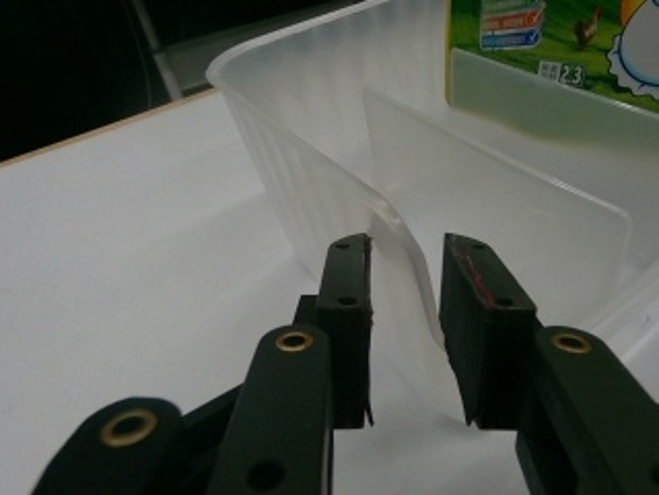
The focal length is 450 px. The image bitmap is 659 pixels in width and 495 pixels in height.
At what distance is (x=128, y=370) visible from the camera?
18.6 cm

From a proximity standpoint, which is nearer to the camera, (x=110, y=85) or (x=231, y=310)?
(x=231, y=310)

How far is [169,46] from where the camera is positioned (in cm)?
149.0

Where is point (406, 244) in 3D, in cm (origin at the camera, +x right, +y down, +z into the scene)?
(1.4, -0.1, 8.3)

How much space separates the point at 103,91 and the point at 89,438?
1609 millimetres

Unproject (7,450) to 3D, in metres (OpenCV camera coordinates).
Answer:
(-0.116, 0.073, 0.169)

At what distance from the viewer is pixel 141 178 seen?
29.5cm

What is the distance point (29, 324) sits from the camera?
21.5 cm

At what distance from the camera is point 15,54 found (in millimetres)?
1250

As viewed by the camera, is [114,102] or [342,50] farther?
[114,102]

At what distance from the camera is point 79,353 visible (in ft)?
0.647

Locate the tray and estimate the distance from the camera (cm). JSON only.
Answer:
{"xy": [338, 124], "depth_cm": 20.4}

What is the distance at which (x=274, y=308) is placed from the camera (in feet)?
0.643

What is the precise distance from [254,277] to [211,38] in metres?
1.556

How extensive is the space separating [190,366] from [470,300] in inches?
5.40

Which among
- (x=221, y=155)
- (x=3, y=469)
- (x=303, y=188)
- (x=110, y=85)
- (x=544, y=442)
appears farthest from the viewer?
(x=110, y=85)

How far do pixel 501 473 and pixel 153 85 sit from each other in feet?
5.486

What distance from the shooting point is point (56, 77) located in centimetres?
129.7
